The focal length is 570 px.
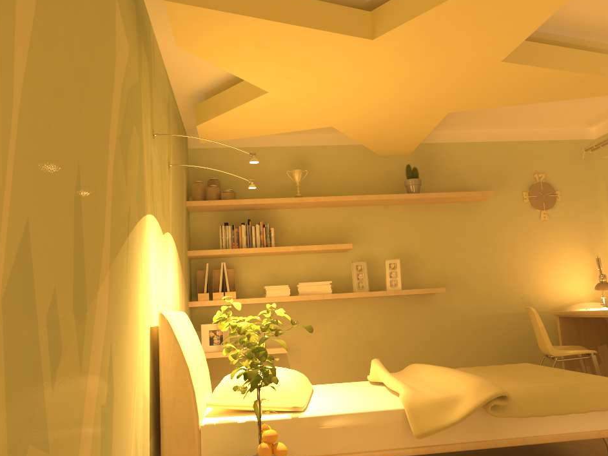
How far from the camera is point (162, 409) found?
257cm

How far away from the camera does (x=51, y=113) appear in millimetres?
1332

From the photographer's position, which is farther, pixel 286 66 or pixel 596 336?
pixel 596 336

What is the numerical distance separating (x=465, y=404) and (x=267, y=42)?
1946mm

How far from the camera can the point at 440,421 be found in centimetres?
258

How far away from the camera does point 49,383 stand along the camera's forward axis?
125 cm

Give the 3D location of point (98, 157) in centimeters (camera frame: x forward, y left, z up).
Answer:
(177, 63, 22)

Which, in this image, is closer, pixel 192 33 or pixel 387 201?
pixel 192 33

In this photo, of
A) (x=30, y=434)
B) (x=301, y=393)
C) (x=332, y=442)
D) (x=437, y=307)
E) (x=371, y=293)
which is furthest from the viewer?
(x=437, y=307)

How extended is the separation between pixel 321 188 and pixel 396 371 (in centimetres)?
170

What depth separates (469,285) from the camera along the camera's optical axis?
5.05m

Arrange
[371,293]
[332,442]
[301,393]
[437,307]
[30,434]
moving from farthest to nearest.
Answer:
[437,307], [371,293], [301,393], [332,442], [30,434]

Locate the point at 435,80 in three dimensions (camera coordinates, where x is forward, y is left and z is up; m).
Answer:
(3.35, -0.78, 0.87)

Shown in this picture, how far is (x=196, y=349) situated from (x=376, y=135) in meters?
2.14

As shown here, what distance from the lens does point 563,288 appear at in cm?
513

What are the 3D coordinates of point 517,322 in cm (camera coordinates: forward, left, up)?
(504, -189, -83)

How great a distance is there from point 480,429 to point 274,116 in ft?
7.49

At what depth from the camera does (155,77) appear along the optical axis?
3106 mm

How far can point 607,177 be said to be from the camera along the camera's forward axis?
528 cm

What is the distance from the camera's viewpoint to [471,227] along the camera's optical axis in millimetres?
5130

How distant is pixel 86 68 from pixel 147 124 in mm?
1107

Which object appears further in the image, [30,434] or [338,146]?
[338,146]

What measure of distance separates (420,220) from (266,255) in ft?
4.61
